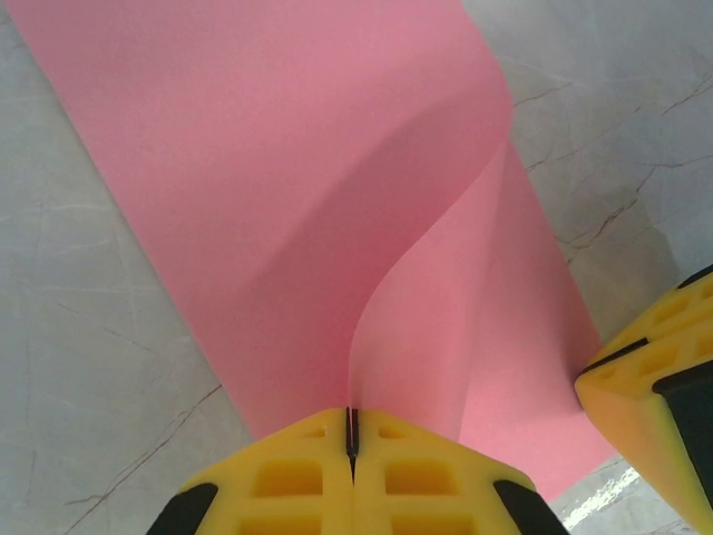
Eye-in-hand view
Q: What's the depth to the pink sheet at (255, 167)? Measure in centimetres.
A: about 10.3 centimetres
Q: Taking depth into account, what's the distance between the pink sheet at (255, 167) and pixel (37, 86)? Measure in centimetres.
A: about 4.8 centimetres
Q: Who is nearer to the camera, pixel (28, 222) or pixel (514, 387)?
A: pixel (28, 222)
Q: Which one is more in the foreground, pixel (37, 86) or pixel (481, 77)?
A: pixel (37, 86)
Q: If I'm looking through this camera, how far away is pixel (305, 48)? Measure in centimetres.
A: about 10.4 centimetres
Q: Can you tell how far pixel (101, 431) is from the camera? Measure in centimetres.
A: about 9.7 centimetres
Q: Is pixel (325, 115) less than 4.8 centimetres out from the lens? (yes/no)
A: no
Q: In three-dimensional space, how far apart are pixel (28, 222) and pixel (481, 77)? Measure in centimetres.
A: about 11.3 centimetres
